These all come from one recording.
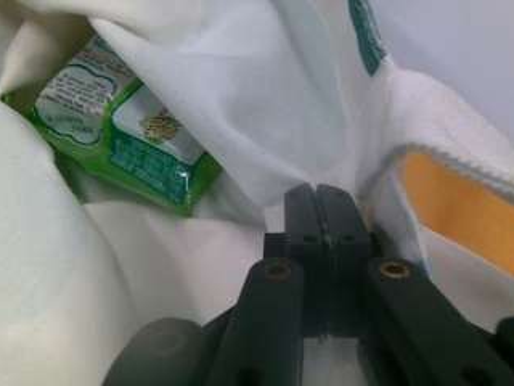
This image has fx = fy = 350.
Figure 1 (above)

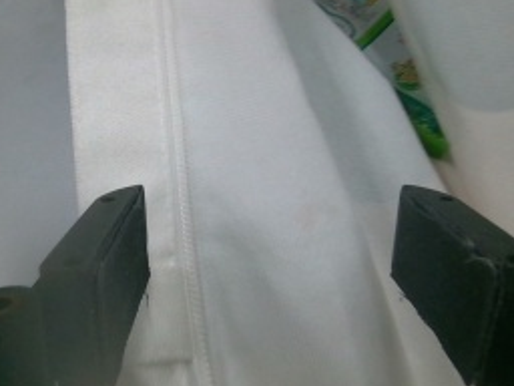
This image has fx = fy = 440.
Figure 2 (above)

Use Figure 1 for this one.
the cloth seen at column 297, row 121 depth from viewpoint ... 0.138 meters.
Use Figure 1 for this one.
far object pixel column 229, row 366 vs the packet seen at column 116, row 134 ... The packet seen at column 116, row 134.
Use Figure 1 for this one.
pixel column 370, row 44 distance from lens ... 0.116 meters.
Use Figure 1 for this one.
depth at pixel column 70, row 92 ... 0.174 meters.
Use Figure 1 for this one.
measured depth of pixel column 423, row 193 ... 0.106 meters.
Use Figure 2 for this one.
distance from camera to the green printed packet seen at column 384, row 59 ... 0.200 meters.
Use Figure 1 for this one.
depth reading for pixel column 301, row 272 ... 0.070 meters.
